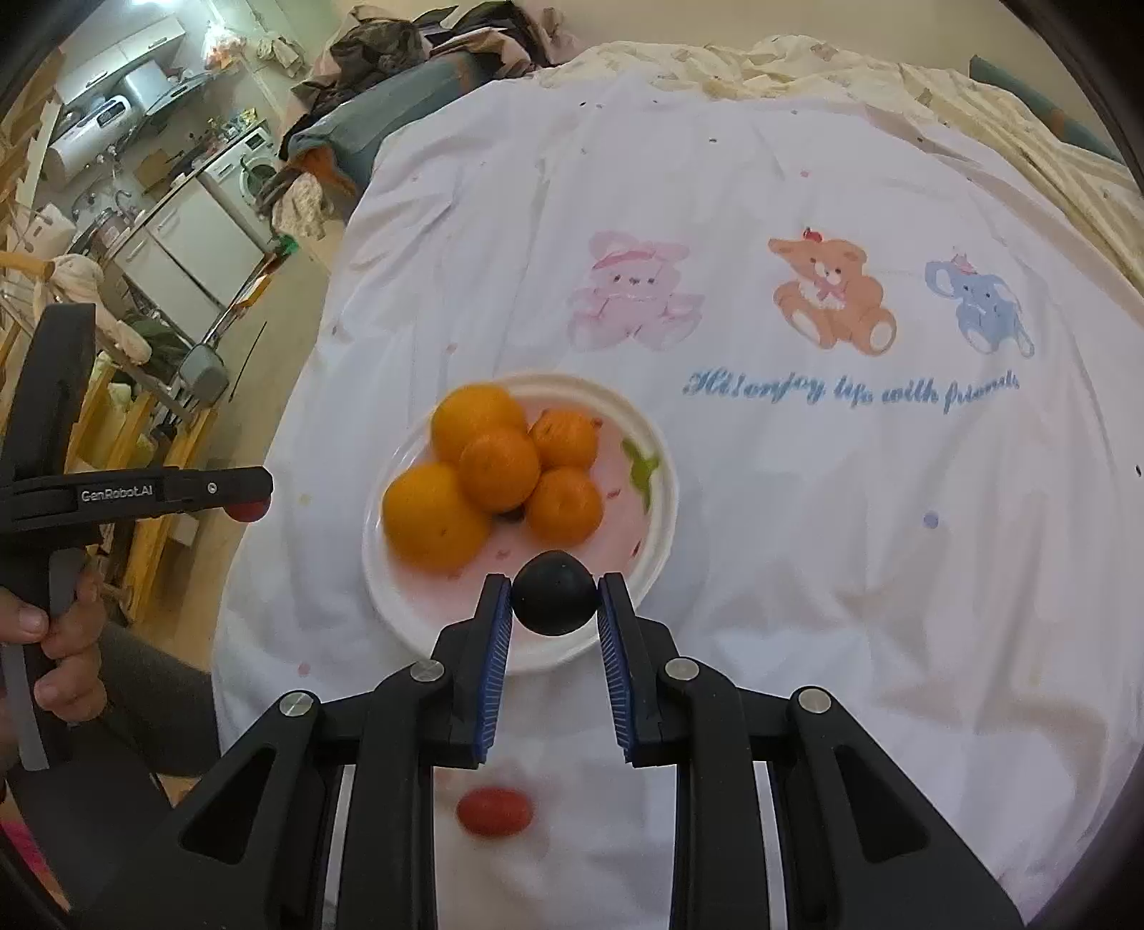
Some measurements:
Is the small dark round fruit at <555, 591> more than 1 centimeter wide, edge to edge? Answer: Yes
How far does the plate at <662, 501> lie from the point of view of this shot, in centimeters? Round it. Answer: 23 centimeters
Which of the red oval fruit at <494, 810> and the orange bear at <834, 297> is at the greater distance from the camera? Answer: The orange bear
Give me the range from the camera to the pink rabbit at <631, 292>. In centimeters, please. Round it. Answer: 33 centimeters
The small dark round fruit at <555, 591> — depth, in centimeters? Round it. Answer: 12 centimeters
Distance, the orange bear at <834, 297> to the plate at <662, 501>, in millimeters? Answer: 223 millimeters
